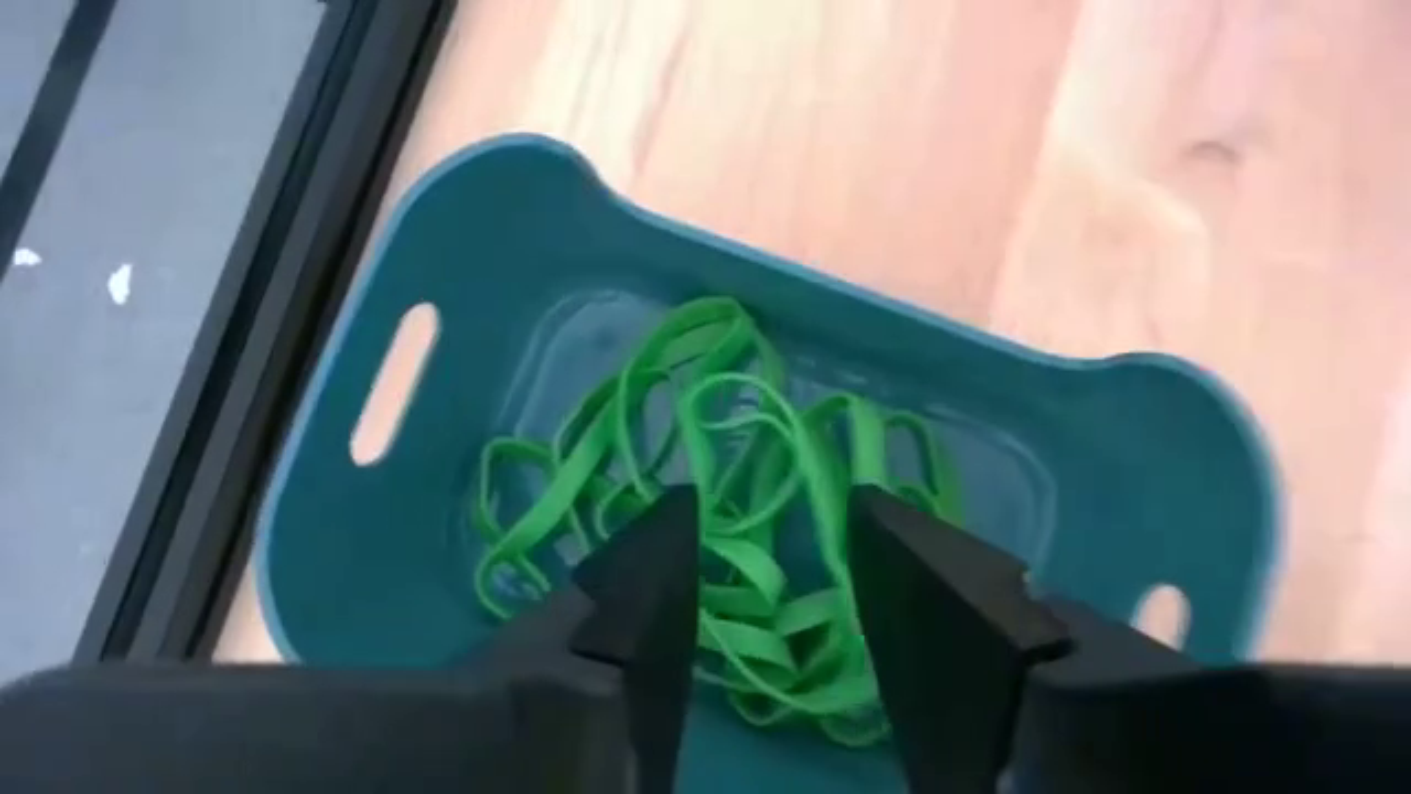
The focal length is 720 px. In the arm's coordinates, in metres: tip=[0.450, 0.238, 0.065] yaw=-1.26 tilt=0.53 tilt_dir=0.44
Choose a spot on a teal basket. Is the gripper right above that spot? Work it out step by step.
Teal basket: at (1105, 448)
Where the gripper would land: (776, 528)
Error right in the image ≈ 0.064 m
Error up in the image ≈ 0.014 m
Image right, in the arm's axes = (cos(yaw), sin(yaw)) = (cos(-1.26), sin(-1.26)) = (0.306, -0.952)
Image up, in the arm's axes = (-sin(yaw), cos(yaw)) = (0.952, 0.306)
Move = error right × image right + error up × image up = 0.064 × (0.306, -0.952) + 0.014 × (0.952, 0.306) = (0.033, -0.057) m
Target = tip + move = (0.450, 0.238) + (0.033, -0.057) = (0.483, 0.181) m
Distance to move = √(0.033² + (-0.057)²) = 0.066 m
Lined up (within 0.02 m)? 0.066 ≥ 0.02, so no
